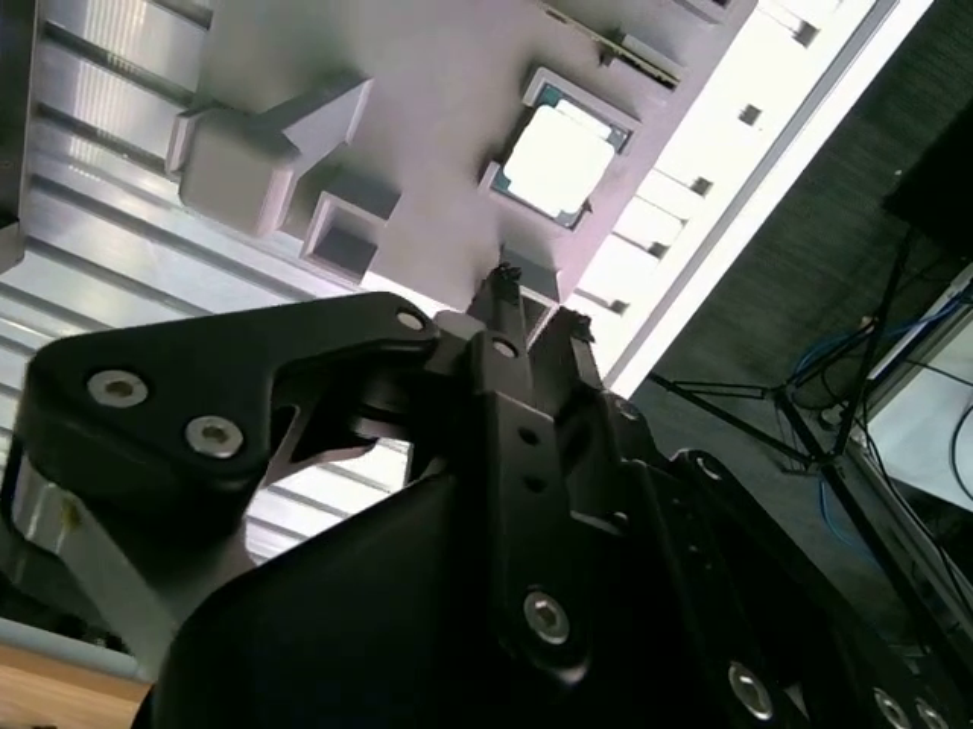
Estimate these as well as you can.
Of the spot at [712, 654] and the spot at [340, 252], the spot at [340, 252] is lower.
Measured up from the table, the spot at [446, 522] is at 25.7 centimetres.
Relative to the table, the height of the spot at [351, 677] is 28.2 centimetres.
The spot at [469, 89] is 0.0 centimetres above the table.
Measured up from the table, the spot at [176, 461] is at 26.6 centimetres.
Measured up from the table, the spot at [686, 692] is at 27.6 centimetres.
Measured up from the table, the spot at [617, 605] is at 26.2 centimetres.
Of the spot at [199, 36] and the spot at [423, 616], the spot at [423, 616] is higher.
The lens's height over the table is 31.3 centimetres.
